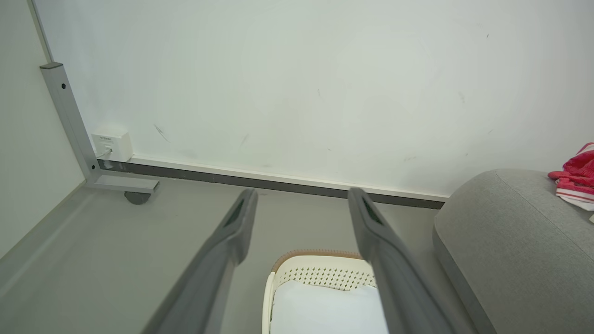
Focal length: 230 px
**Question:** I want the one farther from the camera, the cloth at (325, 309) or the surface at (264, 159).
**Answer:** the surface at (264, 159)

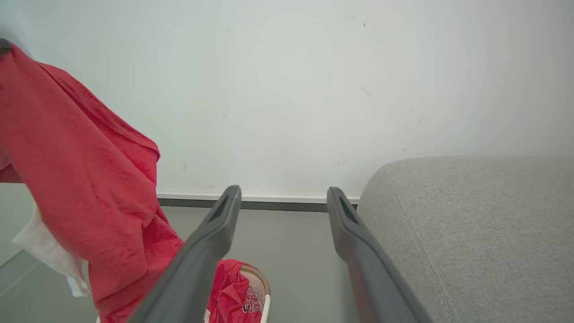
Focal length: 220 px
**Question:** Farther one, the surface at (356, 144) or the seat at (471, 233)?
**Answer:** the surface at (356, 144)

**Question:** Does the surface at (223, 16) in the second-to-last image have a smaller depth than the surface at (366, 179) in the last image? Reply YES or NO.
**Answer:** YES

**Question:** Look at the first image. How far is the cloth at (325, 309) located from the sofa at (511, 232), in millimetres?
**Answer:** around 423 mm

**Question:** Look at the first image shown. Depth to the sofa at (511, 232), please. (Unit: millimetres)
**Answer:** around 453 mm

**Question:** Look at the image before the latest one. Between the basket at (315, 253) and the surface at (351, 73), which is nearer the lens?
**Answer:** the basket at (315, 253)

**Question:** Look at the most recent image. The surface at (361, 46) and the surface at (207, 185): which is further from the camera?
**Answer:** the surface at (207, 185)

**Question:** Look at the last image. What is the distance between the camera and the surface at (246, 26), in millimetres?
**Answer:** around 569 mm

